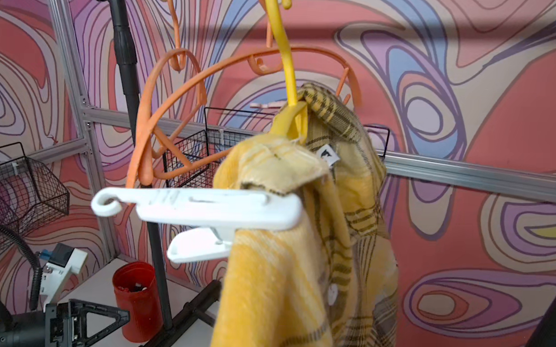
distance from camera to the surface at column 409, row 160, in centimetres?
Its depth is about 55.5 centimetres.
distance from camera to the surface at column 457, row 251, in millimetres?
599 millimetres from the camera.
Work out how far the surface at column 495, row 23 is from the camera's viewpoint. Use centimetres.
I'd estimate 49.4 centimetres.
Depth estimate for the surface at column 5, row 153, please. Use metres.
Roughly 0.646 metres.
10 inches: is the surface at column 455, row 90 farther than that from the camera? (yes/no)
yes
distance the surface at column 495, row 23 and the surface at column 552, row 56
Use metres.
It's about 0.082 metres.
